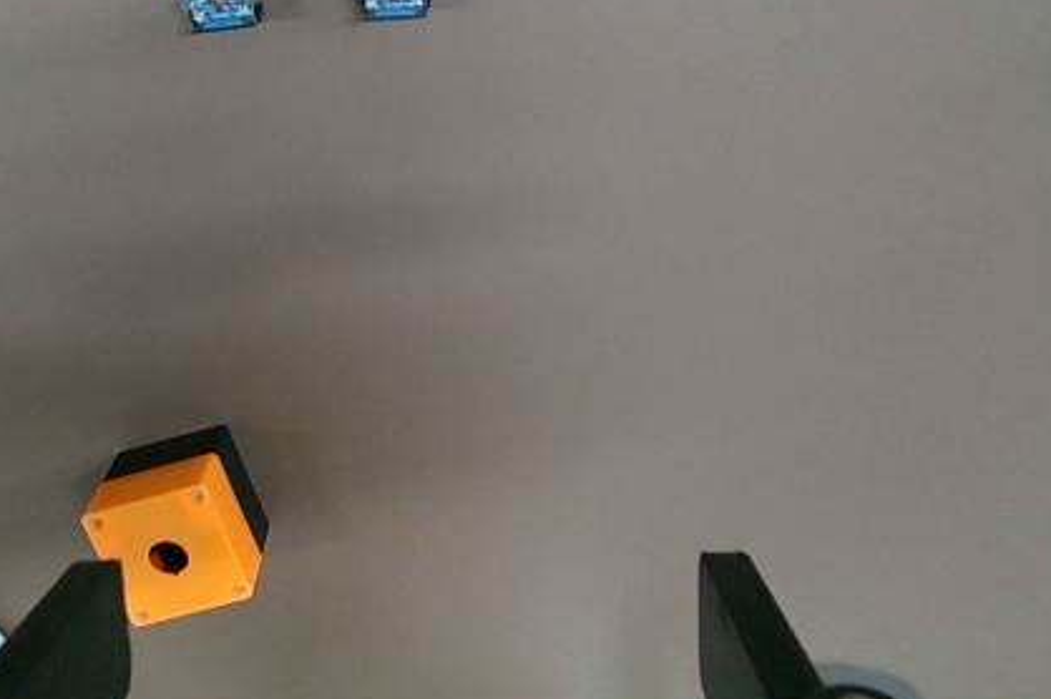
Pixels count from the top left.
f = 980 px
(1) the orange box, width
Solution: 3.7 inches.
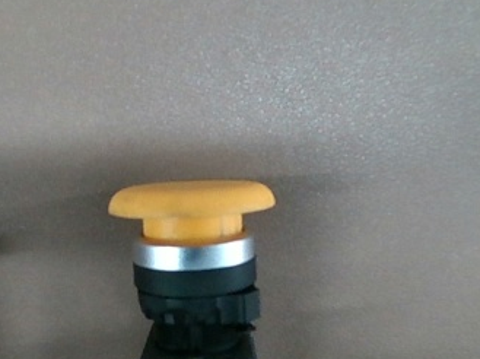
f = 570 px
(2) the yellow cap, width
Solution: 0.6 inches.
